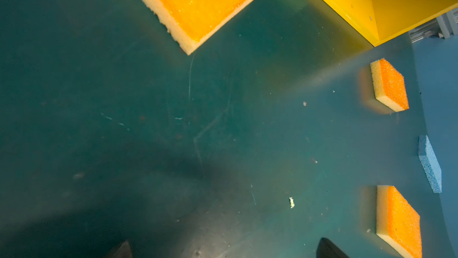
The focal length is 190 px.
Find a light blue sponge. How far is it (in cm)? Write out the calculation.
Position in the image: (427, 156)
Endpoints: (419, 137), (441, 191)
Size in the image = √((441 − 419)² + (191 − 137)²) = 58 px
True size ≈ 13.8 cm
Distance from the camera = focal length × true size ÷ size in the image = 190 × 13.8 ÷ 58 = 45.2 cm
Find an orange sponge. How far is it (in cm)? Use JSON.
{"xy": [397, 218], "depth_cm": 26.0}
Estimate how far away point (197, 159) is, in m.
0.126
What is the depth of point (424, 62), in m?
0.602
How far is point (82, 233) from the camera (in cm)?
8.8
